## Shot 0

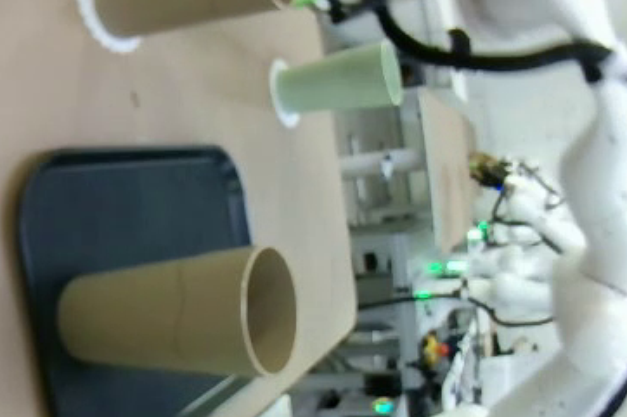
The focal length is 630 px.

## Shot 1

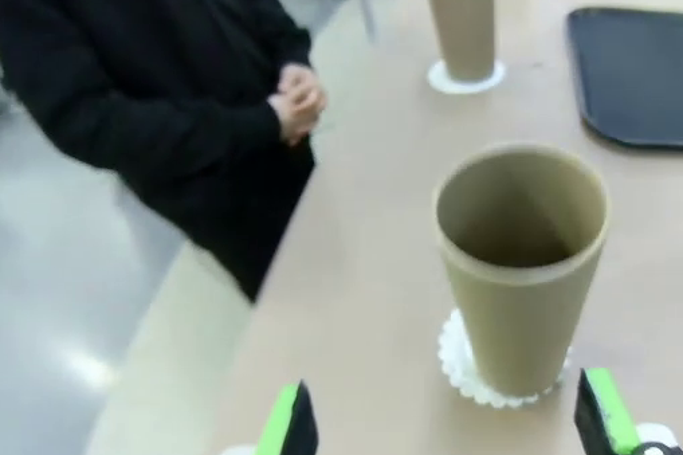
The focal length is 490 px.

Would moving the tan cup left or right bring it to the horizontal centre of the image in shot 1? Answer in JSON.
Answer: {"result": "left"}
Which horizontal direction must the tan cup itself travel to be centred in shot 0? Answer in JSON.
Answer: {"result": "right"}
